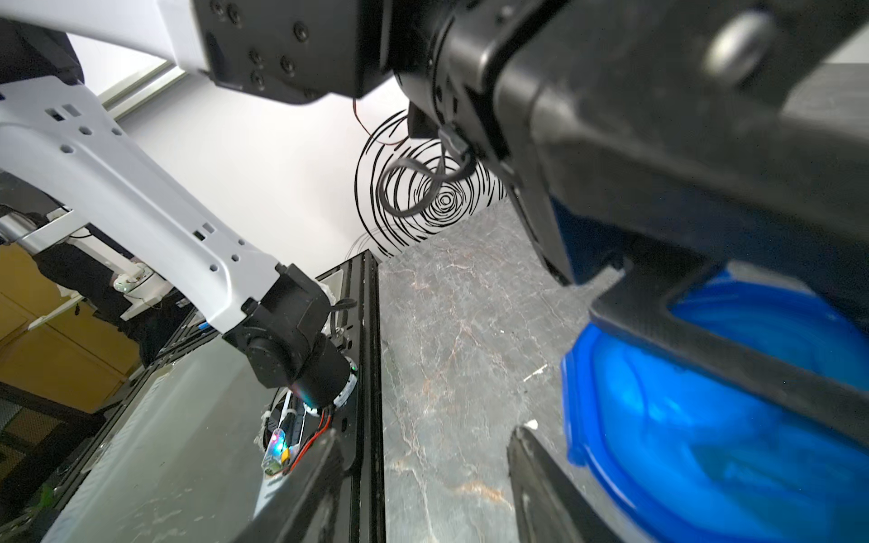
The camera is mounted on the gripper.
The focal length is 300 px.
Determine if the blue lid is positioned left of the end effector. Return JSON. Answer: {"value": false}
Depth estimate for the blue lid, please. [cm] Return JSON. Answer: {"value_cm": 8.2}
